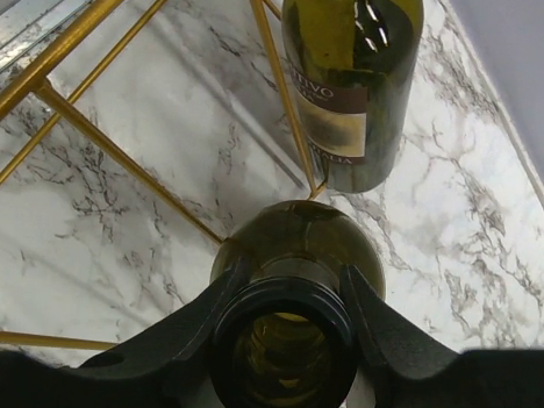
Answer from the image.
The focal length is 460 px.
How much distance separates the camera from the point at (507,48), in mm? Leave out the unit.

449

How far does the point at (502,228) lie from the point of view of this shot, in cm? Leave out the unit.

53.0

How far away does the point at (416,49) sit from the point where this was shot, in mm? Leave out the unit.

237

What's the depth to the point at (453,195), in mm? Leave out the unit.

490

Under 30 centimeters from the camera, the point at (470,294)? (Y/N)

N

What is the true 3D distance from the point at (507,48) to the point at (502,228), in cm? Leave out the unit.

21.1

